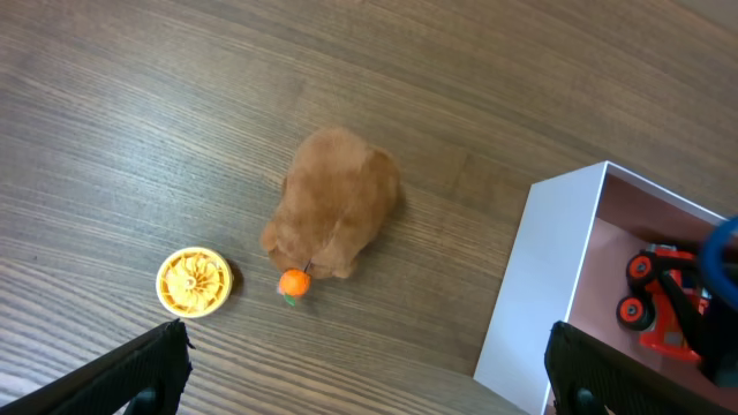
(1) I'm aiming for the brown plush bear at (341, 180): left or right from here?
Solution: The brown plush bear at (341, 180)? left.
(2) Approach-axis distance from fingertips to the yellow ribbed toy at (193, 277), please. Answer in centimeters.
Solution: I'd say 14.4 centimeters.
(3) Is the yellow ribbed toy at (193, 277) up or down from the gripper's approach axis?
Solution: It's down.
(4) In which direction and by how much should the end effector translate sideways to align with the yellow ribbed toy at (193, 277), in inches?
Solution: That's 4.9 inches to the left.
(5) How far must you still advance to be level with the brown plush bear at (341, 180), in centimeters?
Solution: Looks like 15.0 centimeters.
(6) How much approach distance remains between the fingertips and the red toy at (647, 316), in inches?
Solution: Looks like 7.4 inches.
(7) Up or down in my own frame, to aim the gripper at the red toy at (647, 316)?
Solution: Go down.
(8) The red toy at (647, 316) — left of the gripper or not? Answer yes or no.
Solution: No
